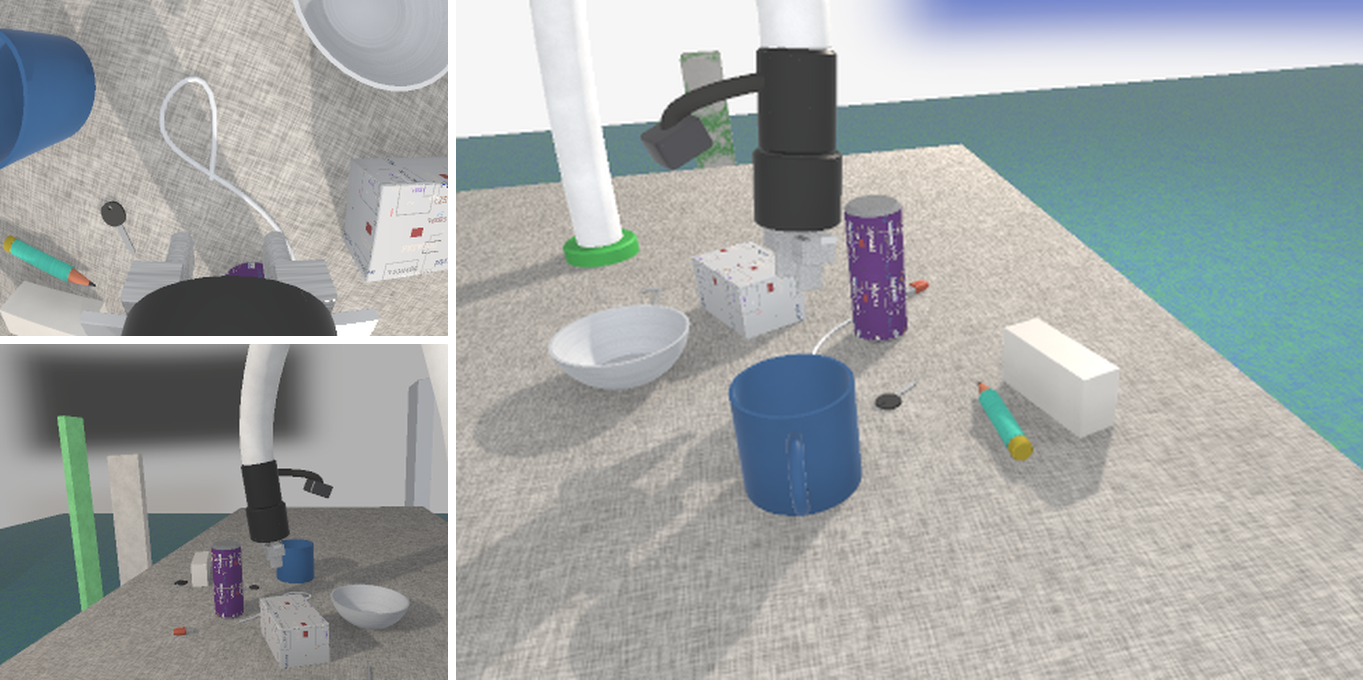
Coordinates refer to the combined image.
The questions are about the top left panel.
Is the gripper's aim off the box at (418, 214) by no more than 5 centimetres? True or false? False.
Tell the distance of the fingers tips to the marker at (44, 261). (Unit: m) 0.204 metres.
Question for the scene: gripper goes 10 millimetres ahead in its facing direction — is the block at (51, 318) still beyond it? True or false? True.
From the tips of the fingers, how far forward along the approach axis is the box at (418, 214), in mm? 22 millimetres.
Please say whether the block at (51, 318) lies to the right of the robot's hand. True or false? False.
